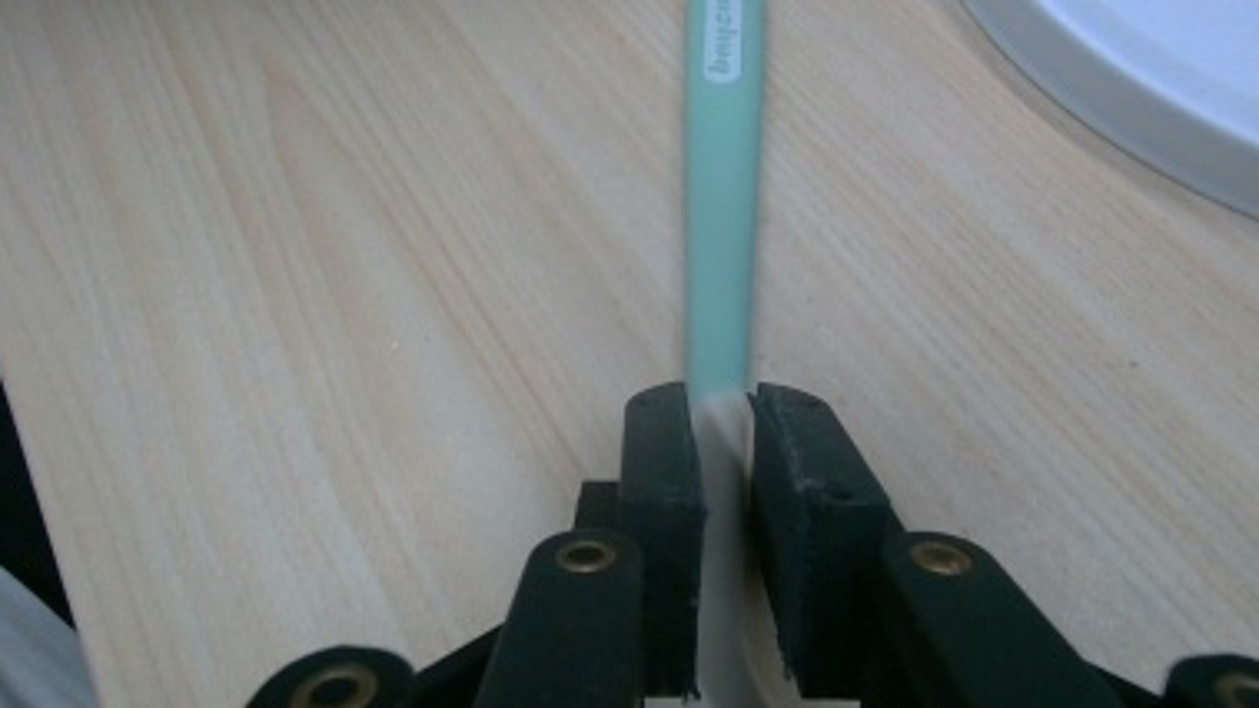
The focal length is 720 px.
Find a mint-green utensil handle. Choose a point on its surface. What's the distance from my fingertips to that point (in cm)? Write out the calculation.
Where the fingertips would meet: at (717, 440), depth ≈ 11.2 cm
Mint-green utensil handle: at (712, 197), depth ≈ 13.2 cm
Forward = object depth - fingertip depth = 13.2 - 11.2 = 2.0 cm
Right of the fingertips ≈ 0.1 cm
Down from the fingertips ≈ -4.3 cm
Total distance = √(forward² + right² + down²) = √(2.0² + 0.1² + (-4.3)²) = 4.7 cm
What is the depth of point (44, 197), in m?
0.14
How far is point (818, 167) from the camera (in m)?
0.14
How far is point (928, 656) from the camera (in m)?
0.06
